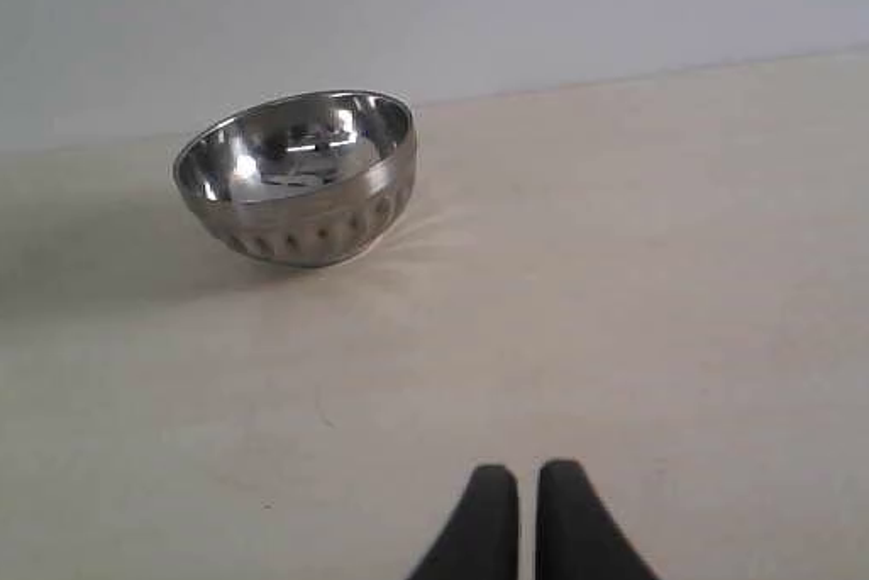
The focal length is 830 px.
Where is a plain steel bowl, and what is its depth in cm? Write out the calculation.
Position in the image: (315, 199)
Edges: (175, 178), (414, 178)
Apparent size = 414 - 175 = 239 px
True size ~ 12.6 cm
Depth = focal length * true size / apparent size = 830 * 12.6 / 239 = 43.8 cm
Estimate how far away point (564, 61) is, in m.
0.655
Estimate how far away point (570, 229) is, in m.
0.495
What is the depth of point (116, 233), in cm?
56.0
